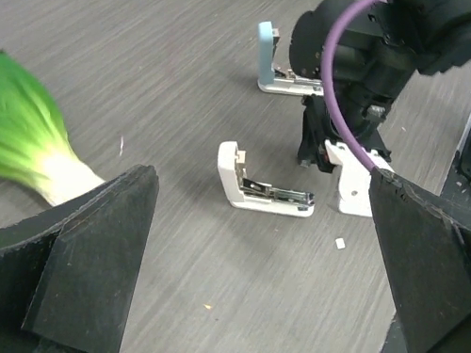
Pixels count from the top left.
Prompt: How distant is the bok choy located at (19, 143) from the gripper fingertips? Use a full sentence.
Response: The bok choy located at (19, 143) is located 27.9 cm from the end effector's fingertips.

